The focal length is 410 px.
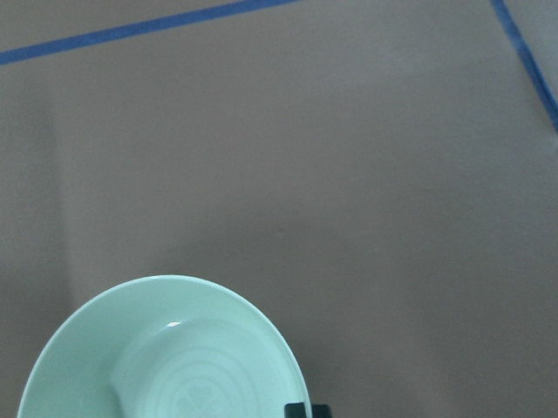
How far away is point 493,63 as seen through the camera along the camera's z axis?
274mm

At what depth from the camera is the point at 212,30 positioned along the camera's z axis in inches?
10.71

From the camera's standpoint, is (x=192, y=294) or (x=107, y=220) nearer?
(x=192, y=294)

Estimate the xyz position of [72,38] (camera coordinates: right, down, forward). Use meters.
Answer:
(-0.136, -0.114, 0.266)

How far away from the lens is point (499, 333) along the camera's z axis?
227mm

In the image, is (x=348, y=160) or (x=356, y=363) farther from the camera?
(x=348, y=160)

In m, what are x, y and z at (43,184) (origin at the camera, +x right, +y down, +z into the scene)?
(-0.139, -0.016, 0.238)

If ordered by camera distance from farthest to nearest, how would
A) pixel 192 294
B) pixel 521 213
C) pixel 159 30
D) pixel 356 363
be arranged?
pixel 159 30
pixel 521 213
pixel 356 363
pixel 192 294

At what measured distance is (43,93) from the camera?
25.4 cm

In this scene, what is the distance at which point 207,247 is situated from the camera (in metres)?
0.232

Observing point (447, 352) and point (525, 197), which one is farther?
point (525, 197)

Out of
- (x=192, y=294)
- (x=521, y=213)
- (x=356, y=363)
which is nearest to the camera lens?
(x=192, y=294)

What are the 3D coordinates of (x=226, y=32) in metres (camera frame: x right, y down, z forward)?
(-0.036, -0.120, 0.272)

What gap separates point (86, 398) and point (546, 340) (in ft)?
0.797

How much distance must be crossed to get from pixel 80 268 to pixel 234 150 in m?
0.111

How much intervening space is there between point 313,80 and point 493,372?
0.203 m

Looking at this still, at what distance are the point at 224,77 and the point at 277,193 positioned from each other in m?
0.086

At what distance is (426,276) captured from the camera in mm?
234

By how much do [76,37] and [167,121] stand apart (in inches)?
3.48

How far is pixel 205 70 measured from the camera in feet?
0.865

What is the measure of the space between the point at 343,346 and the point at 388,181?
3.98 inches

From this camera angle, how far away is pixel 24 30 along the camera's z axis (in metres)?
0.266

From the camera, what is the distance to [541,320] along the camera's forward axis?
22.9 centimetres
